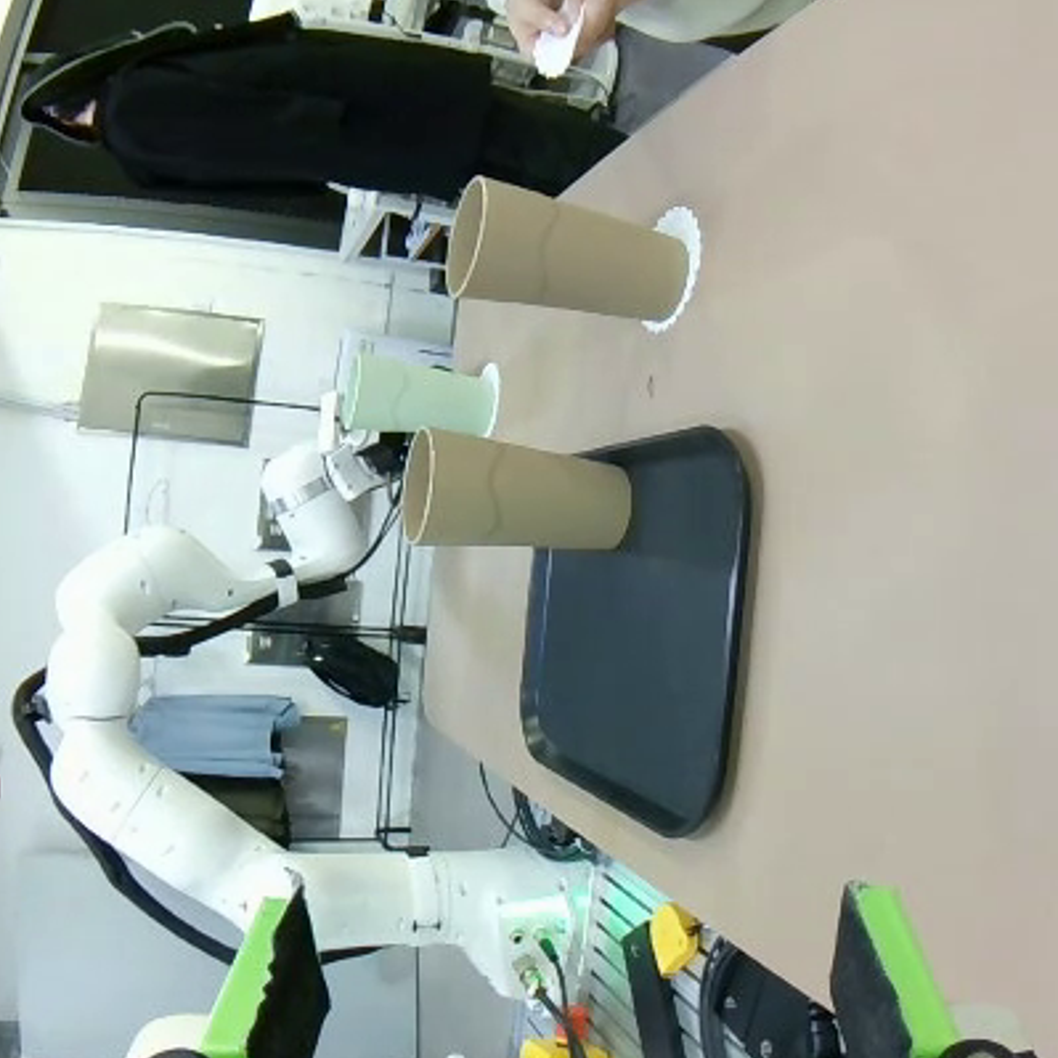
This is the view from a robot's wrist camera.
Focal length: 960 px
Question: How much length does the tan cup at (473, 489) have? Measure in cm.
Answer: 16.6 centimetres

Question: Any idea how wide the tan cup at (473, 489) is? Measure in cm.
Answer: 7.0 centimetres

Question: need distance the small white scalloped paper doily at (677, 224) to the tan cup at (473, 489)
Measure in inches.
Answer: 10.0 inches

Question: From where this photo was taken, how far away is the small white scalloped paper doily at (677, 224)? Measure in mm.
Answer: 663 millimetres

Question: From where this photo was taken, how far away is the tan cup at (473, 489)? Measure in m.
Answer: 0.649 metres

